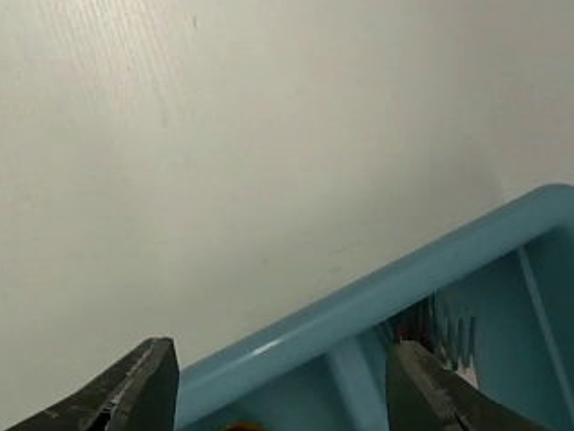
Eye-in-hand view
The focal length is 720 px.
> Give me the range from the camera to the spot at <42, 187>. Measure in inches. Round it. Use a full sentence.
The range from the camera to the spot at <42, 187> is 13 inches.
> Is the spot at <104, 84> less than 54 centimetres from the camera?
Yes
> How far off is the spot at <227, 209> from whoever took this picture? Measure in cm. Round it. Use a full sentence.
The spot at <227, 209> appears at a camera distance of 37 centimetres.
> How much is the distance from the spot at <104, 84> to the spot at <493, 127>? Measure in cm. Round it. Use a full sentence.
The distance separating the spot at <104, 84> and the spot at <493, 127> is roughly 23 centimetres.
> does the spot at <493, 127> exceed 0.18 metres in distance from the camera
Yes
